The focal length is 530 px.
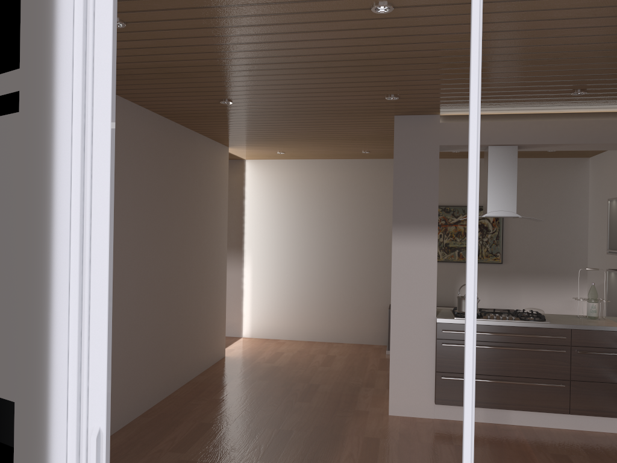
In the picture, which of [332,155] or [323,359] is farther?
[332,155]

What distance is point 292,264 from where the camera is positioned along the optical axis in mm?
7989

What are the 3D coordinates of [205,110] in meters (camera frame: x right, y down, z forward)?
(-0.91, -1.07, 4.72)

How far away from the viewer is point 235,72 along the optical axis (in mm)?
3564

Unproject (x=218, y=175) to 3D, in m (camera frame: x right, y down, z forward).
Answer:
(-1.10, -0.68, 6.54)

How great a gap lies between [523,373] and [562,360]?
1.10 ft

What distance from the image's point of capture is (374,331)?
7769 mm

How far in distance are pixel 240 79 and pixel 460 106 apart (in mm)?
1856

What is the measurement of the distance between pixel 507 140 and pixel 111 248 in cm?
391

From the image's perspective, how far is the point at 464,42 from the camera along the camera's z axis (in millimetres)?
2919

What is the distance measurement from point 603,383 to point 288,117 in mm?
3549

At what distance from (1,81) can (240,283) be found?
21.8 feet

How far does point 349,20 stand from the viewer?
2636 mm

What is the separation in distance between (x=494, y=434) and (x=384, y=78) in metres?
3.01

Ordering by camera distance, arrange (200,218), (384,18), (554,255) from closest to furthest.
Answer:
1. (384,18)
2. (200,218)
3. (554,255)

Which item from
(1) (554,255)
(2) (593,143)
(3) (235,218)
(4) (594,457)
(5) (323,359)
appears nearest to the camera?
(4) (594,457)

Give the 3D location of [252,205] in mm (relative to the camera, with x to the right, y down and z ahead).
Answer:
(-854, -388, 8102)

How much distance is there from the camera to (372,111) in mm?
4672

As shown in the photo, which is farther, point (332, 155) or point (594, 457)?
point (332, 155)

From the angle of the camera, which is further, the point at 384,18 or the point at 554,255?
the point at 554,255

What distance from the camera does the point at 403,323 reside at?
15.7ft

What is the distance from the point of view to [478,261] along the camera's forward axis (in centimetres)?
749

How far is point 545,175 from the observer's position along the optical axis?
24.1 ft
